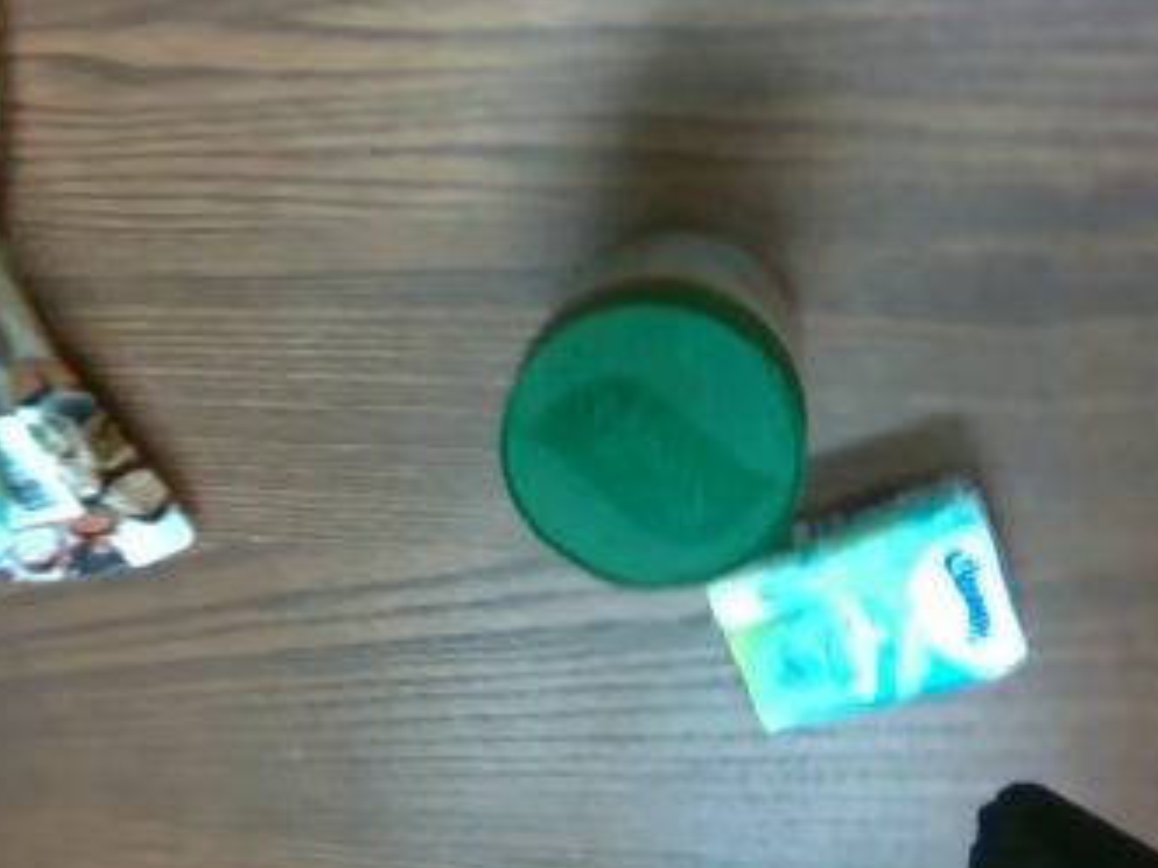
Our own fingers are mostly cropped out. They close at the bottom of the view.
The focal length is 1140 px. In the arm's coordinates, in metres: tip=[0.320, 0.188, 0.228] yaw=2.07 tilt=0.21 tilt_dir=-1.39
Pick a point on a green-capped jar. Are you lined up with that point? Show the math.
Green-capped jar: at (659, 414)
Going straight down, the gripper lands at: (627, 335)
Offset right in the image: about 0.008 m
Offset up in the image: about -0.017 m
Image right, in the arm's axes = (cos(yaw), sin(yaw)) = (cos(2.07), sin(2.07)) = (-0.479, 0.878)
Image up, in the arm's axes = (-sin(yaw), cos(yaw)) = (-0.878, -0.479)
Move = offset right * image right + offset up * image up = 0.008 * (-0.479, 0.878) + (-0.017) * (-0.878, -0.479) = (0.011, 0.015) m
New position = tip + move = (0.320, 0.188) + (0.011, 0.015) = (0.331, 0.203) m
Length of the move = sqrt(0.011^2 + 0.015^2) = 0.019 m
Lined up (within 0.02 m)? 0.019 < 0.02, so yes
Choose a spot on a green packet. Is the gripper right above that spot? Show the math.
Green packet: at (869, 621)
Going straight down, the gripper lands at: (627, 335)
Offset right in the image: about 0.064 m
Offset up in the image: about -0.091 m
Image right, in the arm's axes = (cos(yaw), sin(yaw)) = (cos(2.07), sin(2.07)) = (-0.479, 0.878)
Image up, in the arm's axes = (-sin(yaw), cos(yaw)) = (-0.878, -0.479)
Move = offset right * image right + offset up * image up = 0.064 * (-0.479, 0.878) + (-0.091) * (-0.878, -0.479) = (0.049, 0.100) m
New position = tip + move = (0.320, 0.188) + (0.049, 0.100) = (0.369, 0.288) m
Length of the move = sqrt(0.049^2 + 0.100^2) = 0.111 m
Lined up (within 0.02 m)? 0.111 >= 0.02, so no
